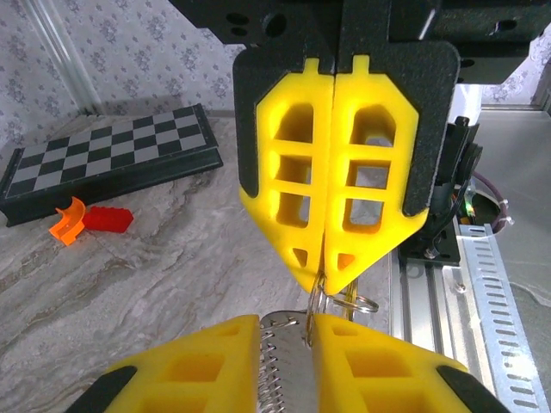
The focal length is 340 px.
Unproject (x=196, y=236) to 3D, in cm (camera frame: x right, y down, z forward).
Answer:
(-11.7, 4.1, 47.7)

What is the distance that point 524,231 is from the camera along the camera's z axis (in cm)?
42.9

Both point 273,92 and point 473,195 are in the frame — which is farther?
point 473,195

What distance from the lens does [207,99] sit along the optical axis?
797 millimetres

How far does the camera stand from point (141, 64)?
0.769 m

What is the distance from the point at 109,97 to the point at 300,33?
2.997 ft

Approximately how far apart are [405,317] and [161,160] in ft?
1.409

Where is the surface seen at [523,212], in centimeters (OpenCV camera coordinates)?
(33.0, 0.8, 45.2)

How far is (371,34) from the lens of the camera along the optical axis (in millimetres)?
73

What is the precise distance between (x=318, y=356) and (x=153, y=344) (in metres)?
0.347

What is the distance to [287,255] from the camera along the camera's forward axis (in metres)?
0.099

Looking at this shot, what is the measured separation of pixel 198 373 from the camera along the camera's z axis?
74 millimetres

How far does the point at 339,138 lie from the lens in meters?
0.083

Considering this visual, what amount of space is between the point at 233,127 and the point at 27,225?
15.54 inches

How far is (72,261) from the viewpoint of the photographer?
1.517 feet

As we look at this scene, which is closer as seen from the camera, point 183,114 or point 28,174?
point 28,174

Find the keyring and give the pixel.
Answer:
[344,302]

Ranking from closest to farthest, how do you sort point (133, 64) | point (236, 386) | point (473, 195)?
point (236, 386)
point (473, 195)
point (133, 64)
